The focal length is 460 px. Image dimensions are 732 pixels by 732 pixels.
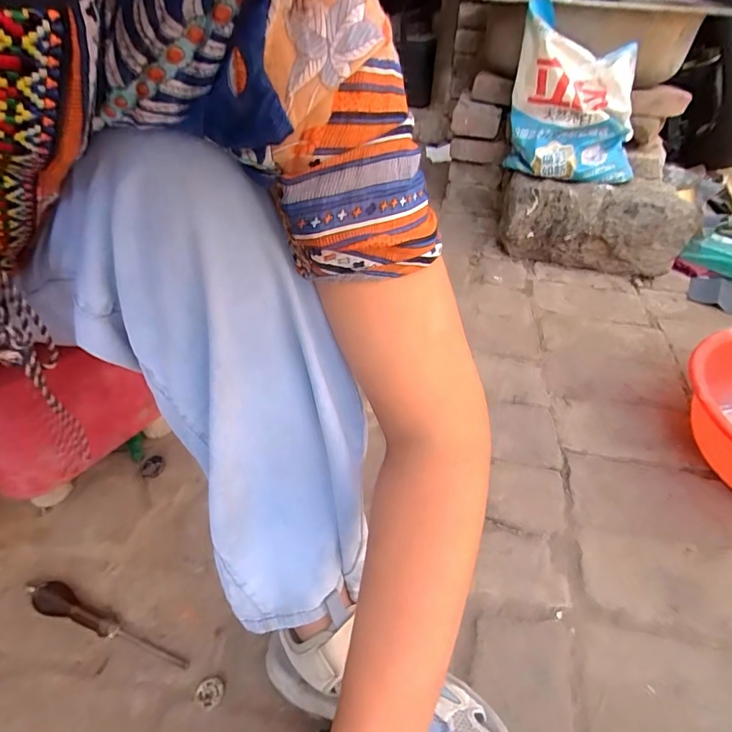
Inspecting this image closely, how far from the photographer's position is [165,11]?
0.540ft

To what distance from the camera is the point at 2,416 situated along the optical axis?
476 millimetres

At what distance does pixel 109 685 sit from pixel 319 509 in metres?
0.34

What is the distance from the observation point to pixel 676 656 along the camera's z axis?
0.51 m

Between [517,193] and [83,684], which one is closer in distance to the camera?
[83,684]

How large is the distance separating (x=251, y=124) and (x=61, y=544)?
59.0 cm

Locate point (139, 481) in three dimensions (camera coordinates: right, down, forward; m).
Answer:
(-0.310, 0.158, 0.633)

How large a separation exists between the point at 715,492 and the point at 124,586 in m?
0.81

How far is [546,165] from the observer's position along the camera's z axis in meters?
1.01

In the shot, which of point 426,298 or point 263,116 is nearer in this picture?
point 263,116

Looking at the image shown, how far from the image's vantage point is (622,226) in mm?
1019

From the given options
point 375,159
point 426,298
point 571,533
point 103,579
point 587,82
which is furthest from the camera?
point 587,82

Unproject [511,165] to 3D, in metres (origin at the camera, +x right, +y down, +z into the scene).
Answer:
(0.345, -0.475, 1.092)

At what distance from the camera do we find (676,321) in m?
0.99

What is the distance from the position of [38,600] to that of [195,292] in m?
0.50

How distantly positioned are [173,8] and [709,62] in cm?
187.2

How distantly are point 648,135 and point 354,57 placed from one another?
1.26 m

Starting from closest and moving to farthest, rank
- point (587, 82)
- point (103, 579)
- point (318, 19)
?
point (318, 19) → point (103, 579) → point (587, 82)

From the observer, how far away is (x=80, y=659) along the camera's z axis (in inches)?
19.17

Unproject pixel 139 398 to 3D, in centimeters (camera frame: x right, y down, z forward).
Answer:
(-29.8, 4.3, 60.6)

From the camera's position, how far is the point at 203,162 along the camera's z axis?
0.686 feet

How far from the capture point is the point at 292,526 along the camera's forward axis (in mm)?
350

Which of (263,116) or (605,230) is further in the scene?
(605,230)
